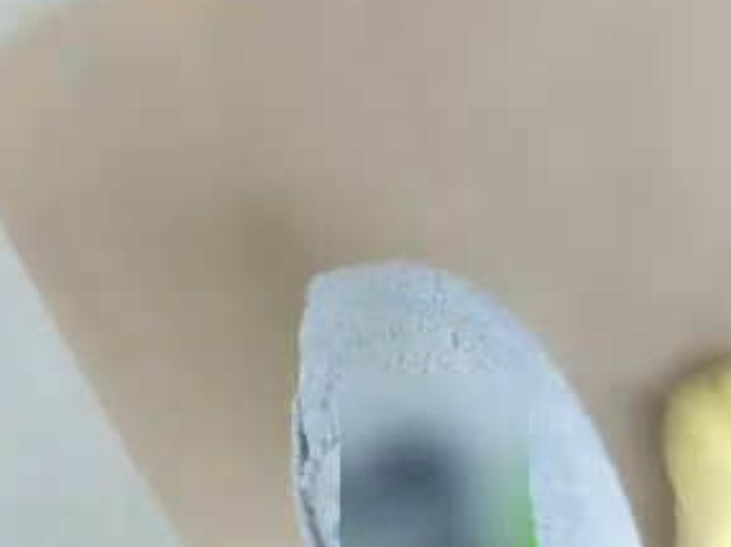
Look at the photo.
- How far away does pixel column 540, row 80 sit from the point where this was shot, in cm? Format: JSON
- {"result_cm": 39.1}
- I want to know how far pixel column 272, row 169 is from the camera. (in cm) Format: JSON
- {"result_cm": 38.3}
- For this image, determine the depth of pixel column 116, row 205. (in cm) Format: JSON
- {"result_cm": 37.6}
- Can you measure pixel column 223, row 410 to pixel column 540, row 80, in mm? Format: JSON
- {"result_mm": 201}
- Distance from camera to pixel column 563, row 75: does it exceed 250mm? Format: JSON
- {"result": true}
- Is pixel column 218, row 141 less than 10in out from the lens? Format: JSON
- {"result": false}
